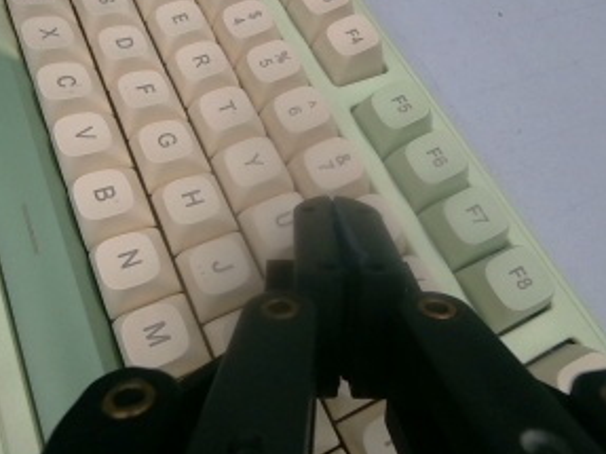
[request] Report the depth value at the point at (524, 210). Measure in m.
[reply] 0.173 m.
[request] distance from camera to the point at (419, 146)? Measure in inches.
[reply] 5.0 in.
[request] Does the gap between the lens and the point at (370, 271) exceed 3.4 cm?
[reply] Yep.
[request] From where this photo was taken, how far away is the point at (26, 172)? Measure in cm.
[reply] 11.3 cm.
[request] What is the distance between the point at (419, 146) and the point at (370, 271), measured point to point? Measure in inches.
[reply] 2.4 in.
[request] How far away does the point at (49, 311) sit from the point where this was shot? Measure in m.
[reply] 0.099 m.
